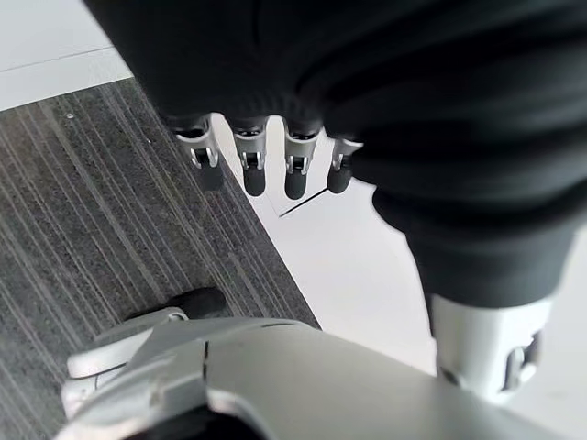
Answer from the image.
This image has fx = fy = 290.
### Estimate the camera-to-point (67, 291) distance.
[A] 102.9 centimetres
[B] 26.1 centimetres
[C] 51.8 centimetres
C

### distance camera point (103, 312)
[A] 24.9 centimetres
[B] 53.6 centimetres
B

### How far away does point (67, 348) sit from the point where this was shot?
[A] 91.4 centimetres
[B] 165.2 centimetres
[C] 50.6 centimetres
C

